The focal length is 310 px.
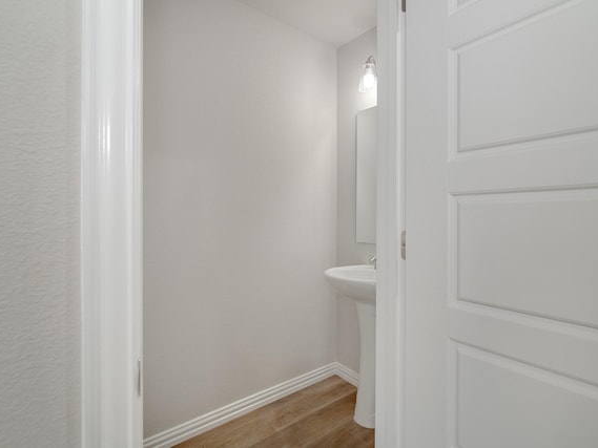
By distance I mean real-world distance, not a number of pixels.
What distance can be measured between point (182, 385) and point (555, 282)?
5.69 feet

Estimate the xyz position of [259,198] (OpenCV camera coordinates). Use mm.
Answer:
(-258, -163, 2021)

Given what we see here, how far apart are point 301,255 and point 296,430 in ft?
3.47

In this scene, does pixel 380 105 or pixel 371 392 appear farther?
pixel 371 392

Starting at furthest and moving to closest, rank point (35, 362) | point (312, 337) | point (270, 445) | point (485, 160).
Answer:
1. point (312, 337)
2. point (270, 445)
3. point (485, 160)
4. point (35, 362)

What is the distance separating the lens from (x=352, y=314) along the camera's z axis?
232 centimetres

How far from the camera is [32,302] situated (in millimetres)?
405

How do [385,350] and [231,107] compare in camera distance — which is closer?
[385,350]

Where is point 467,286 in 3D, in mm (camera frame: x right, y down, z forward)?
(488, 183, 909)

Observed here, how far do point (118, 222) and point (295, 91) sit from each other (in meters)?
1.97

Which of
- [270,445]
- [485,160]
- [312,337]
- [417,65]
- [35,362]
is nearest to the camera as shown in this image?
[35,362]

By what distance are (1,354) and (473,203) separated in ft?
3.38

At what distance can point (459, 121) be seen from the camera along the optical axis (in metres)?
0.93

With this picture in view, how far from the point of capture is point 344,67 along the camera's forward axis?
237 cm

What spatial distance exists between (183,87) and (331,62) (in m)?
1.23

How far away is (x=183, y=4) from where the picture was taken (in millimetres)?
1684

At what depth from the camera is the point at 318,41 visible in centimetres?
230

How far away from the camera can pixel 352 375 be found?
228 centimetres

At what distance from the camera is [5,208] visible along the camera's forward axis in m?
0.39

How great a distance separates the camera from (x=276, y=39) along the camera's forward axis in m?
2.07

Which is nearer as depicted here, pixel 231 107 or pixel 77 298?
pixel 77 298

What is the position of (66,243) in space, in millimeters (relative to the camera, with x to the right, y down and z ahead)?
(-324, 28, 437)

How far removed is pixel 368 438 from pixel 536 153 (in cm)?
163
